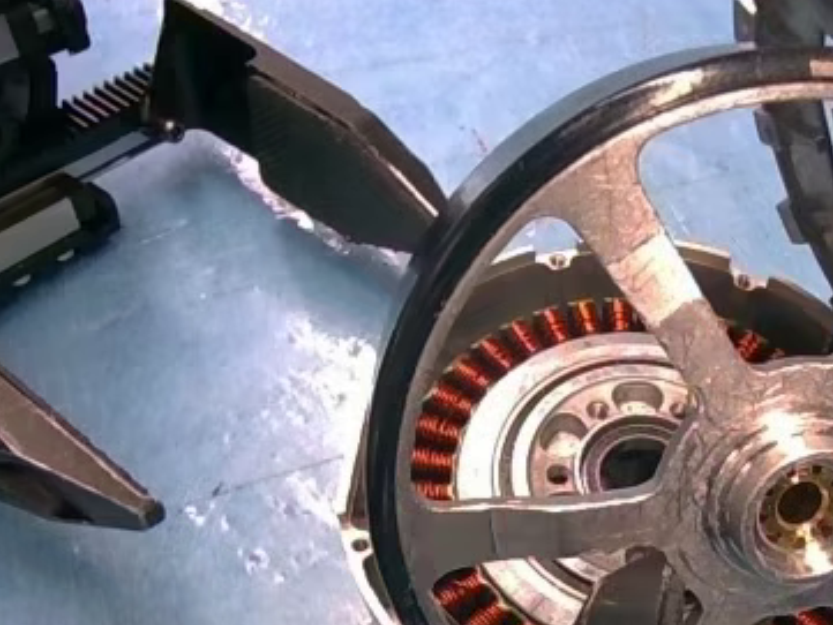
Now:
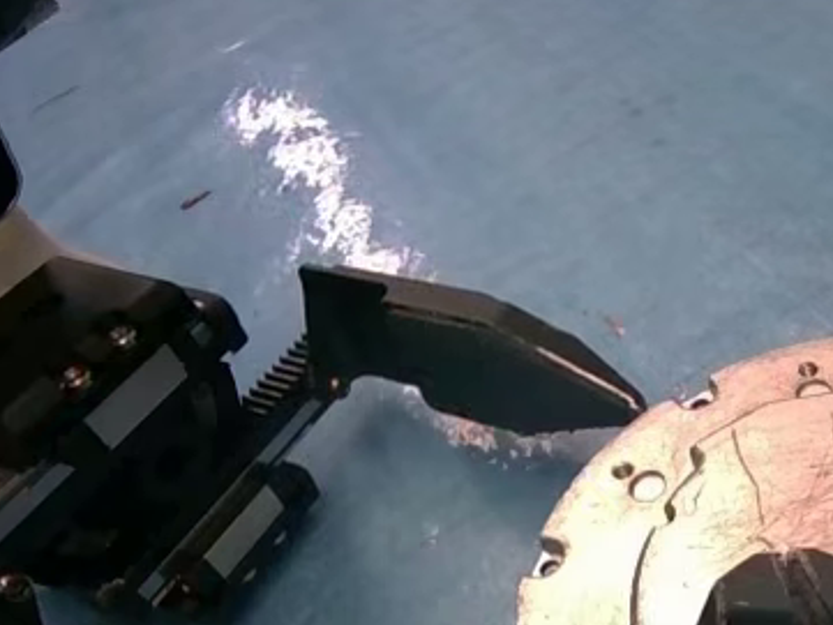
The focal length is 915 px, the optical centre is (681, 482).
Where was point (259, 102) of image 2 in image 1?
out of view
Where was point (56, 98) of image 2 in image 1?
out of view
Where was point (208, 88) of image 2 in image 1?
out of view
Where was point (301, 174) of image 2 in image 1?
out of view
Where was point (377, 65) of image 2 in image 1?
out of view
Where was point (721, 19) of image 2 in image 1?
out of view
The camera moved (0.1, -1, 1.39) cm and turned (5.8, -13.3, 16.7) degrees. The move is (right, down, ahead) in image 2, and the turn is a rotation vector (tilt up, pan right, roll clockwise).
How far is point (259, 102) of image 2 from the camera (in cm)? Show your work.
Same point in image 1: out of view, so can't triangulate
Depth by eye ≈ 30.2 cm
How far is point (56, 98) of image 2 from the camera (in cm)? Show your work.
Same point in image 1: out of view, so can't triangulate
Depth by eye ≈ 33.8 cm
